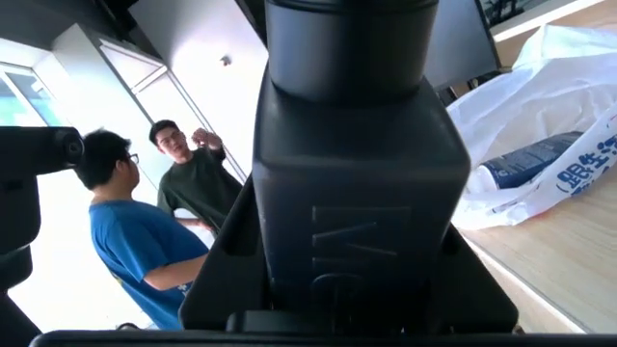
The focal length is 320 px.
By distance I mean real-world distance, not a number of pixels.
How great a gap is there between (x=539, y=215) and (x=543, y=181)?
0.060m

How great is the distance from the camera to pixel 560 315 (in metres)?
0.262

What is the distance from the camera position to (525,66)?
1.446ft

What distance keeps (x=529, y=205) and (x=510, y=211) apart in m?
0.020

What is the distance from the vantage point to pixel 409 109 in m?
0.061

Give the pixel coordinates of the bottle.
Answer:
(356,193)

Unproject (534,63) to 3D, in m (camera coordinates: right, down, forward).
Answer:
(0.309, -0.153, 0.427)

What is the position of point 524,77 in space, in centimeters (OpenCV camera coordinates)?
(31.2, -14.0, 45.0)

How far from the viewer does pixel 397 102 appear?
6.2 cm

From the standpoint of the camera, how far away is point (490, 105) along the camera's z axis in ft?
1.596

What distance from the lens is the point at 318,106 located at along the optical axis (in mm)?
61

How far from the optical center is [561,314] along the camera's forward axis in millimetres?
262

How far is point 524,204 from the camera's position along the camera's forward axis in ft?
1.134
